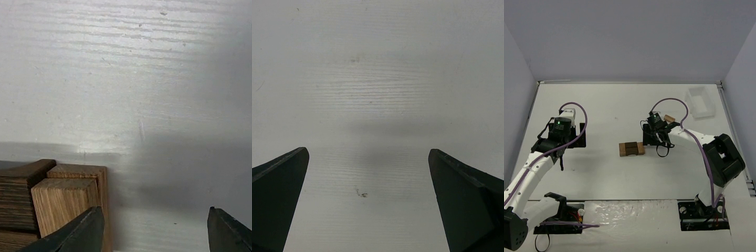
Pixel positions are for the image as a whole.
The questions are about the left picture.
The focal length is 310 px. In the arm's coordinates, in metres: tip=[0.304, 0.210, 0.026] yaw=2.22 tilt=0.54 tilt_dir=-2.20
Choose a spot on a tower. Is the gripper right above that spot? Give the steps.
Tower: pixel (2, 212)
Going straight down, the gripper lands at: (161, 195)
Gap right in the image ≈ -0.080 m
Gap up in the image ≈ -0.002 m
Image right, in the arm's axes = (cos(yaw), sin(yaw)) = (cos(2.22), sin(2.22)) = (-0.605, 0.797)
Image up, in the arm's axes = (-sin(yaw), cos(yaw)) = (-0.797, -0.605)
Move = gap right * image right + gap up * image up = -0.080 * (-0.605, 0.797) + (-0.002) * (-0.797, -0.605) = (0.050, -0.063) m
Target = tip + move = (0.304, 0.210) + (0.050, -0.063) = (0.354, 0.147) m
Distance to move = sqrt(0.050^2 + (-0.063)^2) = 0.080 m
Lined up (within 0.02 m)? 0.080 >= 0.02, so no
